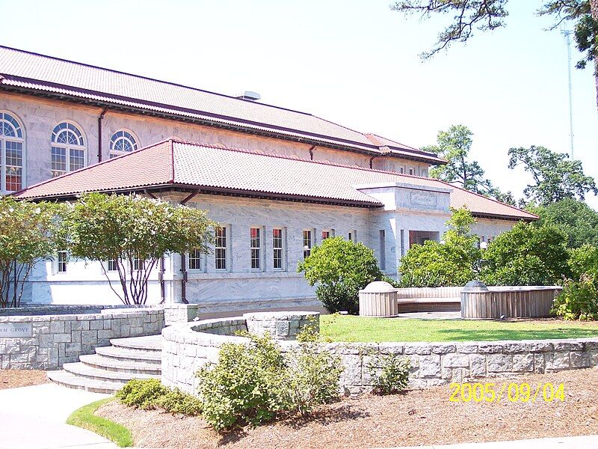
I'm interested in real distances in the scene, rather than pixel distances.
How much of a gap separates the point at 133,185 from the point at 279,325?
9.65 metres

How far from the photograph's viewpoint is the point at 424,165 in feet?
169

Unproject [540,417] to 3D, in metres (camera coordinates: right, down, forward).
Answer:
(2.59, 2.06, 7.97)

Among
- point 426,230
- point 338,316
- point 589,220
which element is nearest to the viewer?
point 338,316

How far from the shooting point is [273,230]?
27438mm

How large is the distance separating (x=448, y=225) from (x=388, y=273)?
5.08 m

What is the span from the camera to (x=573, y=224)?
66.4 meters

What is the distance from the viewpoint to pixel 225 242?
25.4 metres

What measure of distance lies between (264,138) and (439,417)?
31406 millimetres

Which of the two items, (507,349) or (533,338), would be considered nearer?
(507,349)

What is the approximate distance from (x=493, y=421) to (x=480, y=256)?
22860mm

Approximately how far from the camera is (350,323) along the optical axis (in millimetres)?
20359

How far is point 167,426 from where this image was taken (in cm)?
947

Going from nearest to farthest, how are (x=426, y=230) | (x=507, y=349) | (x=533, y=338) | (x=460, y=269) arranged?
(x=507, y=349), (x=533, y=338), (x=460, y=269), (x=426, y=230)

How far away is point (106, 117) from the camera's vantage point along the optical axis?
3138 centimetres

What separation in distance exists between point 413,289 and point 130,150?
1400cm

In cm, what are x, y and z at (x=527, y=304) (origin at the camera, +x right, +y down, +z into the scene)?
(644, 227, 2102)

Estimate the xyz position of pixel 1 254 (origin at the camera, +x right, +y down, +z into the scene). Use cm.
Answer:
(-717, 71, 1792)

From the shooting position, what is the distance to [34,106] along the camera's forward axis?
2888 centimetres

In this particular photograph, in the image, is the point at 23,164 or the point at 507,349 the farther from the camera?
the point at 23,164

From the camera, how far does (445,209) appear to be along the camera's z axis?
34781mm

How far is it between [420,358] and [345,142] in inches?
1358

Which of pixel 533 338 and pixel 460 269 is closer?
pixel 533 338
